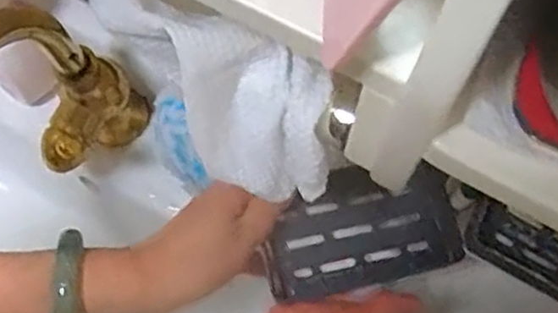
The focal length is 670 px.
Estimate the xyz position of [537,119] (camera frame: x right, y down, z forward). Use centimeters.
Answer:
(8.7, -1.2, 22.4)

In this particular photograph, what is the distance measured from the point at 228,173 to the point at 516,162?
157 millimetres

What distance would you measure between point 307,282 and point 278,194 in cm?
10.2

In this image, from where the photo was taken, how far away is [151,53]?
1.169 feet

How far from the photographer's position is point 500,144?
0.229 metres

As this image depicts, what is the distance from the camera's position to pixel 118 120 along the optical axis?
0.588 m

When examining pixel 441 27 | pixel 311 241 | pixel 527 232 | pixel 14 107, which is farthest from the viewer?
pixel 14 107

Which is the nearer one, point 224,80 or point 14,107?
point 224,80

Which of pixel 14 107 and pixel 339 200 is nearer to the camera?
pixel 339 200

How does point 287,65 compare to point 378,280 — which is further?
point 378,280

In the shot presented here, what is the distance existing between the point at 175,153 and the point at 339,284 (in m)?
0.164

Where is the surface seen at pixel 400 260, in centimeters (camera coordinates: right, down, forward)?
(8.0, 6.9, 44.2)

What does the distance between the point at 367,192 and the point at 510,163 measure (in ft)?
0.748

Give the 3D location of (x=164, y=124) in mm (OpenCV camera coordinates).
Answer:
(-87, -24, 506)

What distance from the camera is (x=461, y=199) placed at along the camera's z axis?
430 millimetres

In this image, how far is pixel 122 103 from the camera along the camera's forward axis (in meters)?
0.564

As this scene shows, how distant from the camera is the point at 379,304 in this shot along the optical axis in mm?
404

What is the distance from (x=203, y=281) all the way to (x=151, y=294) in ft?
0.102

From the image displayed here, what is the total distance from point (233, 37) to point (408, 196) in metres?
0.210

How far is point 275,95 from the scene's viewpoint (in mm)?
322

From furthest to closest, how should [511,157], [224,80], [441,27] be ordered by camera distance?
[224,80] > [511,157] > [441,27]

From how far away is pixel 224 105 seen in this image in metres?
0.325

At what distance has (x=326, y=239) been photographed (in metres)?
0.445
